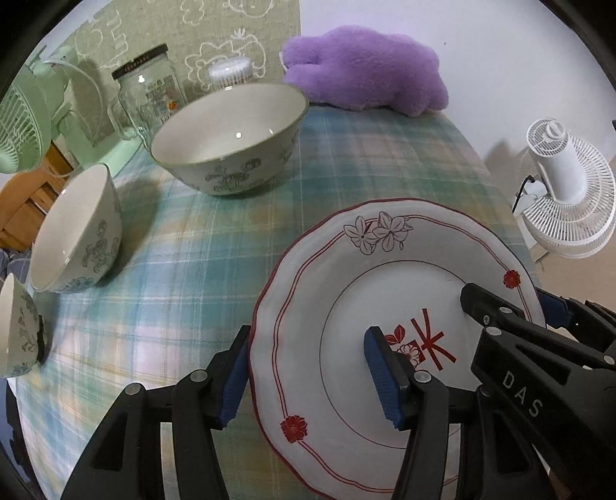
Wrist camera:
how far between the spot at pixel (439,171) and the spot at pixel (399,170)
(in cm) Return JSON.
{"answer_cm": 4.6}
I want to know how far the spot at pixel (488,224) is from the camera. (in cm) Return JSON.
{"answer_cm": 17.0}
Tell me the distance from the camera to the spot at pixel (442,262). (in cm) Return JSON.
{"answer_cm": 13.3}
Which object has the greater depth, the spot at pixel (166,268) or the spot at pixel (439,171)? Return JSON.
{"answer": "spot at pixel (439,171)"}
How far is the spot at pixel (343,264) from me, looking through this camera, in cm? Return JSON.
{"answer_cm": 12.9}
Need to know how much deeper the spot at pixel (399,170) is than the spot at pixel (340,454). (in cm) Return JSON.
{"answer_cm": 11.5}
